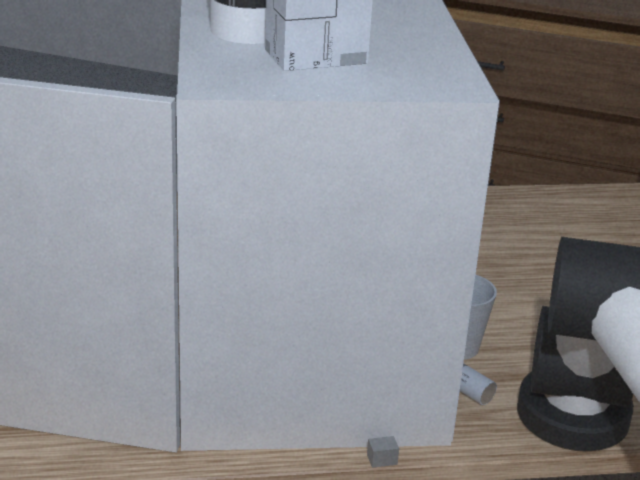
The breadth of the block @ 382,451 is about 0.04 m.
